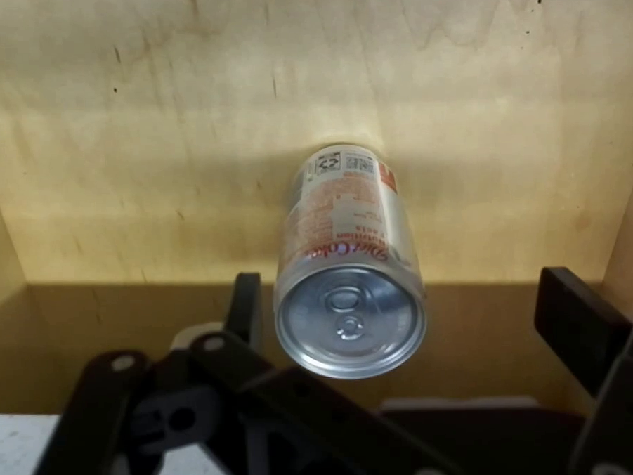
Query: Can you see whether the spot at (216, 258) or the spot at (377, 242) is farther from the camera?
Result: spot at (216, 258)
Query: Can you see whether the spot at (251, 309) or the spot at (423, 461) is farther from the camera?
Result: spot at (251, 309)
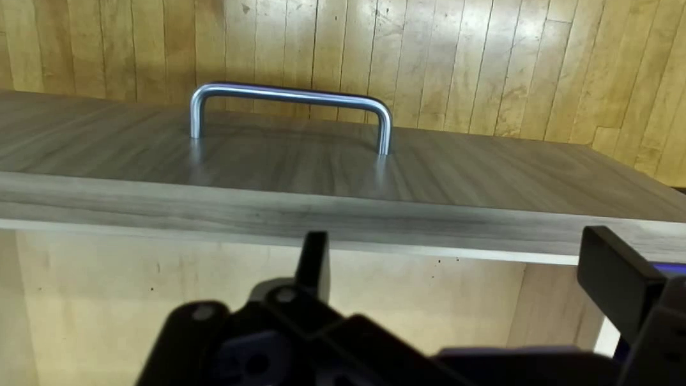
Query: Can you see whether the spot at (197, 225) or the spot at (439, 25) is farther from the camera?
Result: spot at (439, 25)
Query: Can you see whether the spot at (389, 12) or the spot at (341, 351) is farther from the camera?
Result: spot at (389, 12)
